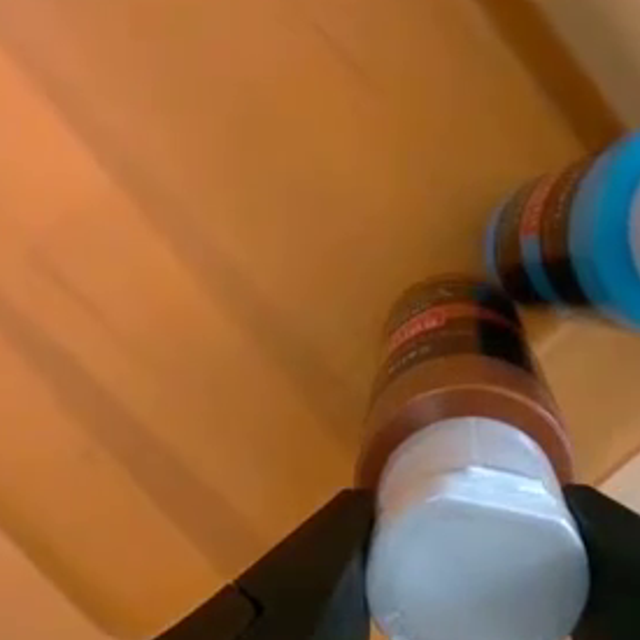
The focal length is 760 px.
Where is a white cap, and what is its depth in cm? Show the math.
Pixel: (478, 571)
Edge pixels: (371, 544), (580, 544)
Span in pixels = 580 - 371 = 209 px
Real span ≈ 2.4 cm
Distance = focal length × real span / span in pixels = 760 × 2.4 / 209 = 8.7 cm
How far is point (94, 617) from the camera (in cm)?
18.2
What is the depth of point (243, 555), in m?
0.185
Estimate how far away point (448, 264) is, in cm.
18.1
